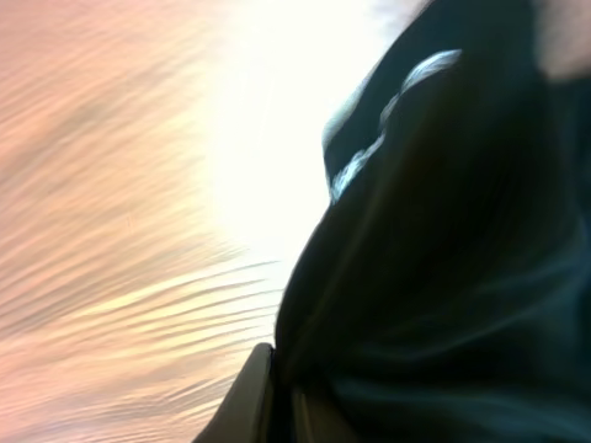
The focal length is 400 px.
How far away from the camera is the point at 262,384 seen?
7.0 centimetres

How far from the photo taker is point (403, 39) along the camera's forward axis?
19.0 centimetres

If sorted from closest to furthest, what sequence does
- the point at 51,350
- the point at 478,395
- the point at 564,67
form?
the point at 564,67 → the point at 478,395 → the point at 51,350

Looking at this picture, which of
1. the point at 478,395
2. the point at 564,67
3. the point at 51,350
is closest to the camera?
the point at 564,67

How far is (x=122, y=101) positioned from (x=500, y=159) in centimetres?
20.2

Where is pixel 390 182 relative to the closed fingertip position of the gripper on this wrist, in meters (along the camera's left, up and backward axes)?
(-0.052, 0.054, -0.109)

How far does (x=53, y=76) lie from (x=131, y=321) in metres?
0.154

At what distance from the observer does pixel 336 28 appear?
193mm

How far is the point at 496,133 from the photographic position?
19.6 centimetres

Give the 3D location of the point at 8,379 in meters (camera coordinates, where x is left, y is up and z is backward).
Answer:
(0.211, -0.116, -0.283)

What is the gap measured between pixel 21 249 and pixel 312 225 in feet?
0.629

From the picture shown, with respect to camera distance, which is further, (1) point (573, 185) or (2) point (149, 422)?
(2) point (149, 422)

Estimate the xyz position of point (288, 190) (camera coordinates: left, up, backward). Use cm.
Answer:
(0.4, 1.7, -21.6)

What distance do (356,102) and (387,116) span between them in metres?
0.017

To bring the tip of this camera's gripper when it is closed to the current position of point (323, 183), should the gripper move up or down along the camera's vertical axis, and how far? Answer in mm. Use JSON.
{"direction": "up", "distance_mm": 54}

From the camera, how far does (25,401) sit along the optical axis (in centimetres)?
28.5

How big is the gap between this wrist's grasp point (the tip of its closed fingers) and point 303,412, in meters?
0.034

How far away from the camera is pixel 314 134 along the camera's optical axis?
0.207 metres

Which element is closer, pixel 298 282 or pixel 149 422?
pixel 298 282

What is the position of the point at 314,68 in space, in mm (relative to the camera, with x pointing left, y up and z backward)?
(-9, 76, -199)

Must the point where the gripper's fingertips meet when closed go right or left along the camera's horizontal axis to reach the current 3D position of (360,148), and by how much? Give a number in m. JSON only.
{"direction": "right", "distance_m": 0.037}

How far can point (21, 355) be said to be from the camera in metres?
0.275

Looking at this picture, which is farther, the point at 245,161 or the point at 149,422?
the point at 149,422

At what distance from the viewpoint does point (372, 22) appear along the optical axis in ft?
0.623

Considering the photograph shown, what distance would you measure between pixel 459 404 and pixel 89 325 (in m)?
0.235

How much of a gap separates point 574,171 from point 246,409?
0.650 feet

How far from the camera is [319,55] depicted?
19.7cm
